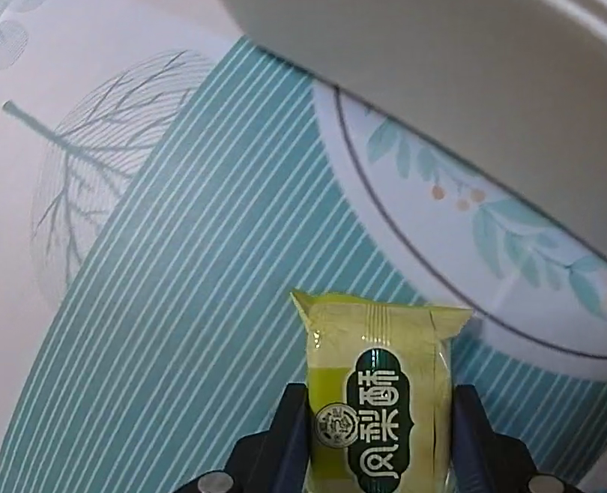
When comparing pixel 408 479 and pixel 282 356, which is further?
pixel 282 356

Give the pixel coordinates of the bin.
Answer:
(452,23)

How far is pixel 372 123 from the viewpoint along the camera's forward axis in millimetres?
127

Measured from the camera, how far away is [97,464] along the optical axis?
0.125 m

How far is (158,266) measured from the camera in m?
0.130

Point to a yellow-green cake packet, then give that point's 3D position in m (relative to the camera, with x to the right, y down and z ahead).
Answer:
(381,413), at (0.017, 0.038, 0.100)

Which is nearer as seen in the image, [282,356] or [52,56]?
[282,356]

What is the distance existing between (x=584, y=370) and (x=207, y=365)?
10.5cm

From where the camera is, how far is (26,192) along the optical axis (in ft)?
0.472

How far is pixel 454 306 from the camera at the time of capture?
116 millimetres

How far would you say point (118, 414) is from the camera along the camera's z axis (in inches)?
4.94

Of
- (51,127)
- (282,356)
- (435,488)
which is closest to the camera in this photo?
(435,488)

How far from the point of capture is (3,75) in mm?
158

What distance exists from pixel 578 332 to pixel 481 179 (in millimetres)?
51

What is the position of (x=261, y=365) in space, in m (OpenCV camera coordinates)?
(-0.012, 0.031, 0.121)

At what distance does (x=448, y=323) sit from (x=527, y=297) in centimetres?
2.6

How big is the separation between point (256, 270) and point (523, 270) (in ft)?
0.237

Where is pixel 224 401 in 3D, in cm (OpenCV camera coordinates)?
(-2.3, 4.2, 12.1)

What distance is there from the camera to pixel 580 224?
0.107m
